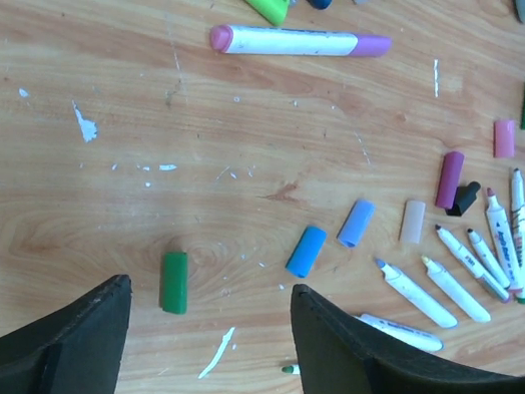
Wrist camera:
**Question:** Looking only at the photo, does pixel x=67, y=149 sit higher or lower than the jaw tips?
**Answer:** Pixel x=67, y=149 is higher in the photo.

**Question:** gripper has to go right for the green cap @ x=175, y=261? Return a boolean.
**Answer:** False

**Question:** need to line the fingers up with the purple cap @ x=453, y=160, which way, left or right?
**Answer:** For the purple cap @ x=453, y=160, it's right.

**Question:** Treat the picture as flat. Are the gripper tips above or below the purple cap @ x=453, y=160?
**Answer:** In the picture, the gripper tips are below the purple cap @ x=453, y=160.

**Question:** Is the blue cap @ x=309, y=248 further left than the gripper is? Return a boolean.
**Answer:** False

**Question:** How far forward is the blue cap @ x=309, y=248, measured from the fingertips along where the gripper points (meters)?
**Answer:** That'd be 0.067 m.

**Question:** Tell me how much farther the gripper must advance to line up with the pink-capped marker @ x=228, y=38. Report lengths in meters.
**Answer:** About 0.117 m along the axis.

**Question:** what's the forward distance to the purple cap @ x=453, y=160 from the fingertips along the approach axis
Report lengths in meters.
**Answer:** Still 0.155 m.

